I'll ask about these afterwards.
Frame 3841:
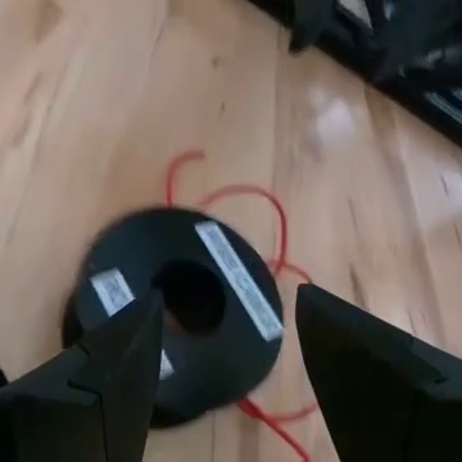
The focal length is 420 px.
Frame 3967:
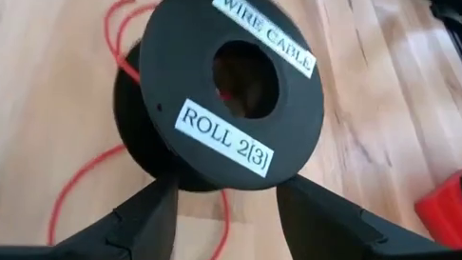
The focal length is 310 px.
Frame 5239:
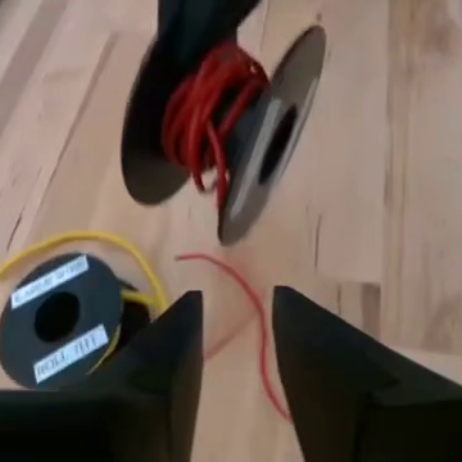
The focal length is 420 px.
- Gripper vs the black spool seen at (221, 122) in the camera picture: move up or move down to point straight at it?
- up
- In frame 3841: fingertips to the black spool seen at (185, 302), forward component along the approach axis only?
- ~1.2 inches
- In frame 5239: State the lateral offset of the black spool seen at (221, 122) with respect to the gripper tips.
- left by 0.2 inches
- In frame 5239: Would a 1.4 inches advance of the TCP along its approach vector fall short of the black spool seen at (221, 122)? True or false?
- false
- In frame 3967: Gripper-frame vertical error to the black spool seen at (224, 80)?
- up by 1.4 inches
